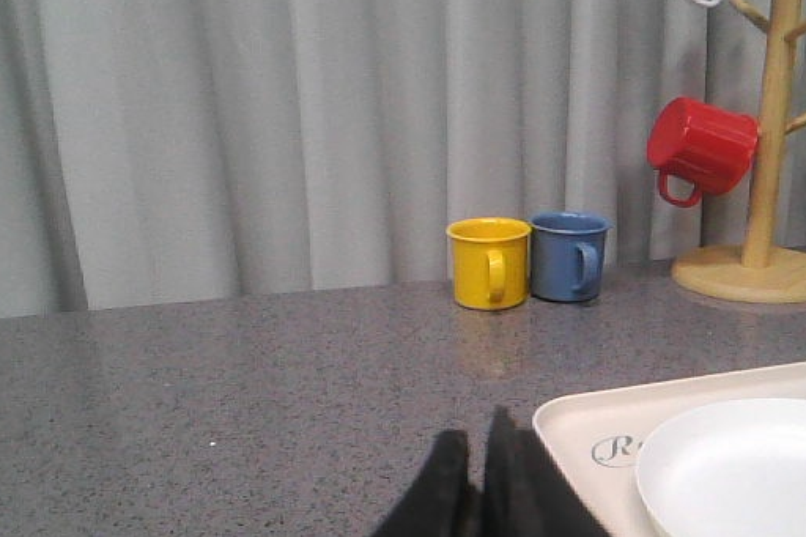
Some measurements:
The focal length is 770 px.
Q1. Is the blue mug at pixel (569, 240) over 0.03 m across? Yes or no?
A1. yes

Q2. Is the 0.045 m opening of the gripper too small for the yellow mug at pixel (487, 244)? Yes or no?
A2. yes

Q3. Hey, how would you shift the yellow mug at pixel (487, 244) so it ends up where the blue mug at pixel (569, 240) is? Use the camera's left/right, up/down and forward/back. Round it.
A3. right 0.07 m, up 0.01 m and forward 0.02 m

